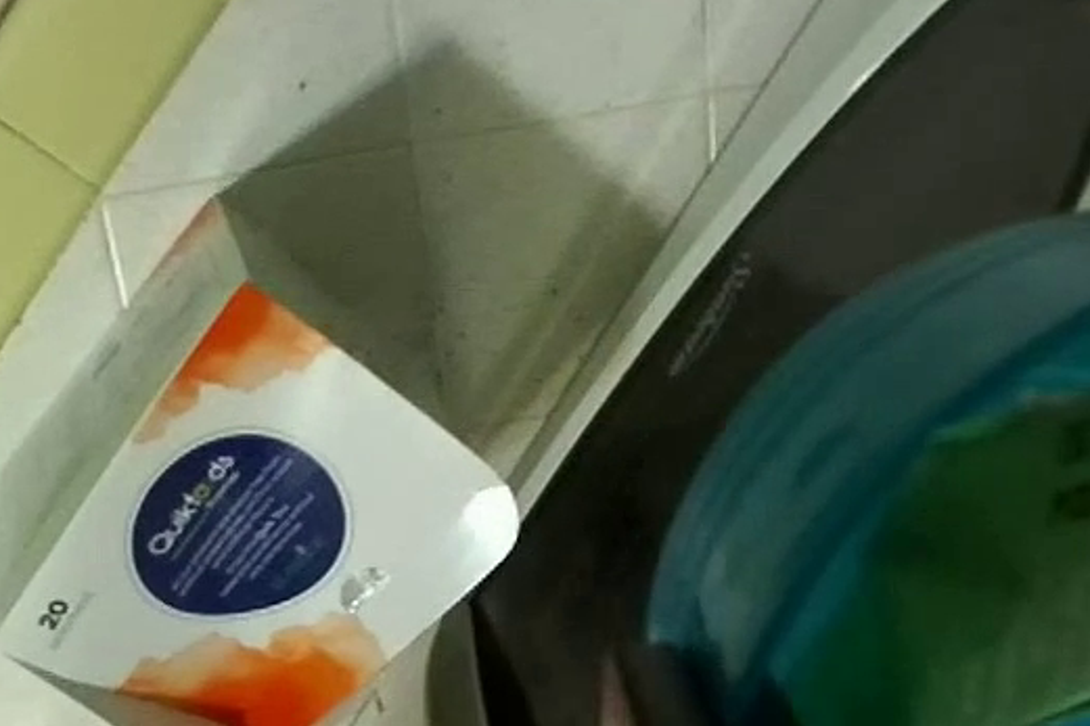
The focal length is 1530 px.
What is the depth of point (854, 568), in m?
0.149
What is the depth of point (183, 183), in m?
0.525
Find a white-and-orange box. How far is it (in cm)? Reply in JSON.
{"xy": [247, 513], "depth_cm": 45.6}
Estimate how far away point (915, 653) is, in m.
0.151
